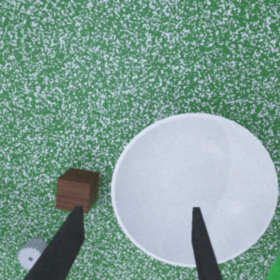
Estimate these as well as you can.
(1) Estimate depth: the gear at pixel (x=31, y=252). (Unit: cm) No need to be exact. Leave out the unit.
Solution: 30
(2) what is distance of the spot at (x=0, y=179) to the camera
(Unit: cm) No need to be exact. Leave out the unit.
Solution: 30
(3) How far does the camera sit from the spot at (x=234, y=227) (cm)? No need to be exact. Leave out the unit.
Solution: 25
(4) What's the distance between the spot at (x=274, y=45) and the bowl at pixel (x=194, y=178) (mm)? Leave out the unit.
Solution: 156
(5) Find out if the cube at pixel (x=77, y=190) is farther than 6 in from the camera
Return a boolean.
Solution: true
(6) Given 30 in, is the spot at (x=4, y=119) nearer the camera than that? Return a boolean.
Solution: true
